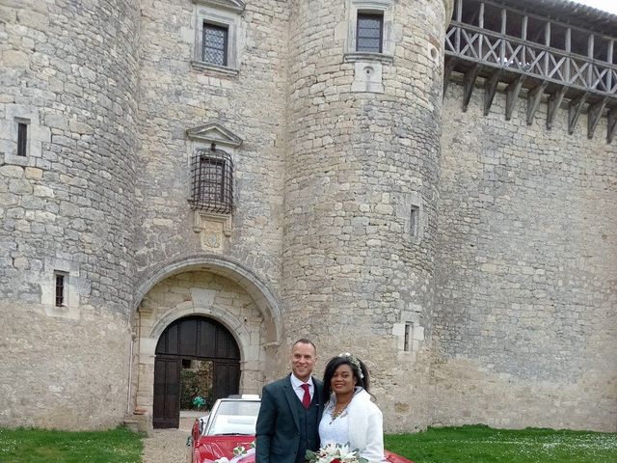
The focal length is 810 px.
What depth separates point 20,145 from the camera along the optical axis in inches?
527

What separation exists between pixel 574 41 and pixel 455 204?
6202 millimetres

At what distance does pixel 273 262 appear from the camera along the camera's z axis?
55.1 ft

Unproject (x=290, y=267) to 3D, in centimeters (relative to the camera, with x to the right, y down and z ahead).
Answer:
(-36, 74, 1653)

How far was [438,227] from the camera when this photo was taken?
61.5ft

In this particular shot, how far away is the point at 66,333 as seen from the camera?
13.3 m

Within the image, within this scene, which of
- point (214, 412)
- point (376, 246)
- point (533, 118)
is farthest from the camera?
point (533, 118)

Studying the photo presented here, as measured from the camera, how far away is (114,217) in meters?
14.5

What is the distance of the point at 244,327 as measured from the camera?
17141 mm

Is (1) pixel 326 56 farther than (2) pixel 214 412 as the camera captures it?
Yes

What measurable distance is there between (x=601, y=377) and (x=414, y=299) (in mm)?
7735

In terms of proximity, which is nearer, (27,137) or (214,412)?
(214,412)

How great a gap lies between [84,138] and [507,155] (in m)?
10.8

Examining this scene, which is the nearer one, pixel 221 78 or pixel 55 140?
pixel 55 140

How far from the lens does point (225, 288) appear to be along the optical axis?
673 inches

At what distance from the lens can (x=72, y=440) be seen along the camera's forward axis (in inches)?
479

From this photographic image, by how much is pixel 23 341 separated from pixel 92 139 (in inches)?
145

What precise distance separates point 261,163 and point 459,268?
5.57 metres

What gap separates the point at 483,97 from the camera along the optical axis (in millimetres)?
20188

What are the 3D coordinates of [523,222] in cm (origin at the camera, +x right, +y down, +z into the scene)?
(538, -23, 2027)

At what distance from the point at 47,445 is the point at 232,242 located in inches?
240

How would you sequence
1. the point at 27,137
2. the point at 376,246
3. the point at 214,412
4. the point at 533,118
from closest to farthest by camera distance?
the point at 214,412 < the point at 27,137 < the point at 376,246 < the point at 533,118

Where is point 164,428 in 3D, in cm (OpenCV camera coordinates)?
(-288, 394, 1622)
